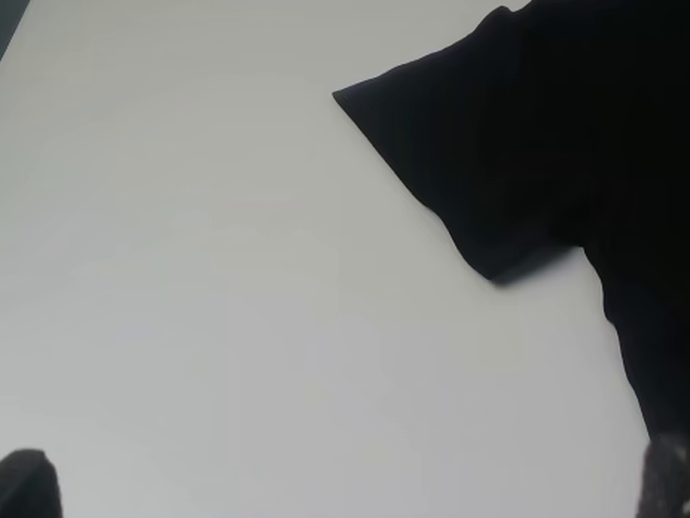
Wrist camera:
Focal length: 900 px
What's farther from the viewpoint: the spot at pixel (195, 238) or the spot at pixel (498, 39)?
The spot at pixel (498, 39)
What's farther from the viewpoint: the spot at pixel (131, 261) or the spot at pixel (84, 0)?
The spot at pixel (84, 0)
What is the Euclidean distance between the spot at pixel (84, 0) and the spot at pixel (304, 158) in centimeters?
Roughly 21.2 centimeters
At what distance from the camera does the spot at pixel (304, 158) appear in centimeters?
Roughly 50.5 centimeters
In this picture, how far from the camera is the spot at pixel (417, 84) in centimeters?
Roughly 53.9 centimeters
Estimate the true distance between the spot at pixel (195, 238) and the spot at pixel (436, 167). Answer in centimeters.
Roughly 13.6 centimeters
Tell me the distance between the spot at pixel (131, 261) and the spot at pixel (498, 39). Answer in centimeters.
Roughly 26.9 centimeters
